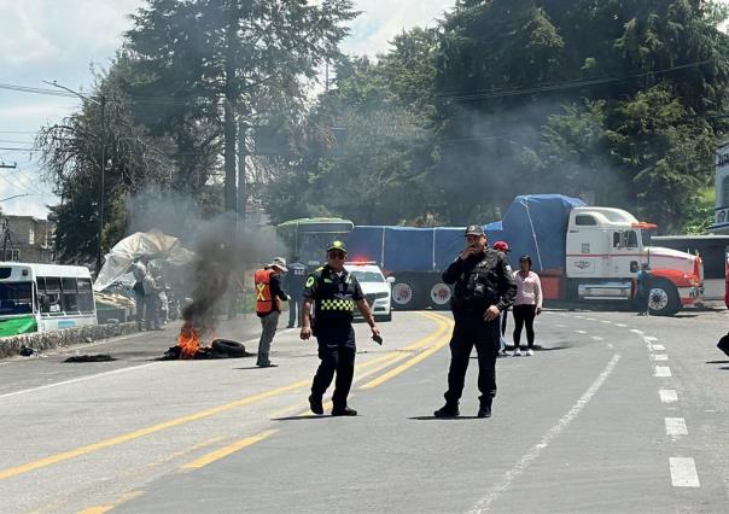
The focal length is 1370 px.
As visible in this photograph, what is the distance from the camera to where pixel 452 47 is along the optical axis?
211ft

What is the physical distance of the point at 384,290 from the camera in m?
37.1

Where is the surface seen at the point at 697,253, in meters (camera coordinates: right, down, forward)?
(11.31, -0.10, 46.50)

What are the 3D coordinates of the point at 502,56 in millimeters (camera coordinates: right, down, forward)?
(6219, -9044, 61500)

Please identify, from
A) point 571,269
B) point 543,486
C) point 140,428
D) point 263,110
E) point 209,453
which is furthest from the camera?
point 263,110

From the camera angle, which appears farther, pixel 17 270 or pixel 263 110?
pixel 263 110

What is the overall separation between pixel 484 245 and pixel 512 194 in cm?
4780

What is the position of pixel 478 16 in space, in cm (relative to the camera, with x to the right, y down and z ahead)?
(530, -1118, 6347)

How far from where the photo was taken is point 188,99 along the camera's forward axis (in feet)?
177

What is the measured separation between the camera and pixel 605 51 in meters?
58.9

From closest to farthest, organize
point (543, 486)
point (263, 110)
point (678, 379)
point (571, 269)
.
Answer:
point (543, 486) → point (678, 379) → point (571, 269) → point (263, 110)

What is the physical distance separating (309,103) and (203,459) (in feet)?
155

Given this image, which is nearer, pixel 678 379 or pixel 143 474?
pixel 143 474

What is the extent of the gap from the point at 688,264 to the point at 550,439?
3028 cm

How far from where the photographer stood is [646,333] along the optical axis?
1152 inches

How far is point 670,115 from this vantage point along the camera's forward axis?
5569 cm

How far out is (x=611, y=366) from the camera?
20.0 metres

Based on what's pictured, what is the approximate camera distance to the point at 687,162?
55.1m

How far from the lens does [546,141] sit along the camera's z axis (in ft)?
190

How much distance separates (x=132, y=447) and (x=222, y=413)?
2.74m

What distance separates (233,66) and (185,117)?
3.18 m

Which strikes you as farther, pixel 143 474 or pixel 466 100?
pixel 466 100

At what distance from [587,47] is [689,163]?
8.22 m
